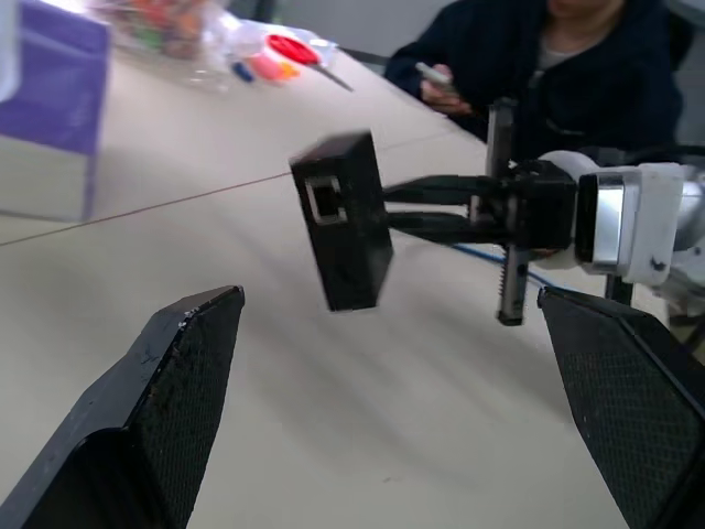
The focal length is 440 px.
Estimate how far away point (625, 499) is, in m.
0.070
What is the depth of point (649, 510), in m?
0.064
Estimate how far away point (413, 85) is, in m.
0.814
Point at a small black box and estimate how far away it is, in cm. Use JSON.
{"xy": [336, 175], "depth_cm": 14.6}
